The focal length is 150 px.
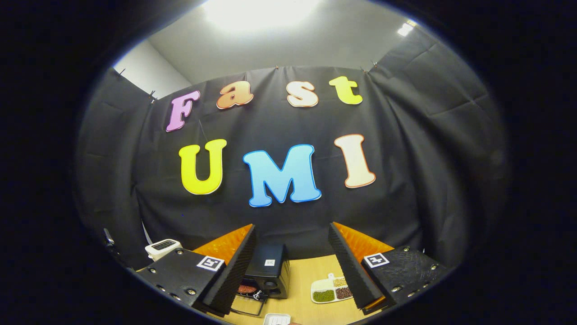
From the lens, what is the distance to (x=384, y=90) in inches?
26.24

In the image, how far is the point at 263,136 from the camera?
70.0 cm

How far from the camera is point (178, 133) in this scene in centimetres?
66.1

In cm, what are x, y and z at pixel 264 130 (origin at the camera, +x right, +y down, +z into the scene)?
(-12.7, -20.1, 70.5)

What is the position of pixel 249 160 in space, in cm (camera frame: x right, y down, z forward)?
(-19.2, -2.6, 67.7)

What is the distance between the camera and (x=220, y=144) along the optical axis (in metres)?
0.663

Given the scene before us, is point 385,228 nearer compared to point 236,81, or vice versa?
point 385,228

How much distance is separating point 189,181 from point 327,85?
103.2 cm

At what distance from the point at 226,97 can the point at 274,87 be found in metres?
0.294

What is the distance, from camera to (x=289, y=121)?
0.712 meters

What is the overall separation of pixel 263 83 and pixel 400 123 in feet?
2.862

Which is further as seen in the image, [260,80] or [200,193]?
[260,80]

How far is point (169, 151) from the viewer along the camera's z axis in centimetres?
64.1

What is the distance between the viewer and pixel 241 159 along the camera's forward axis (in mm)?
677

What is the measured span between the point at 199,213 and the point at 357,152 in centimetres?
90.4

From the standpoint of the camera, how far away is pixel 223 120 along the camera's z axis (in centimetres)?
68.1

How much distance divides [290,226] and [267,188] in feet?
0.780

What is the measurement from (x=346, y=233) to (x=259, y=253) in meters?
0.427

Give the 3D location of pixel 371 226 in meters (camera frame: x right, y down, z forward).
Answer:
(0.420, 0.356, 0.591)

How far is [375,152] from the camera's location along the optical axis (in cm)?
67.0
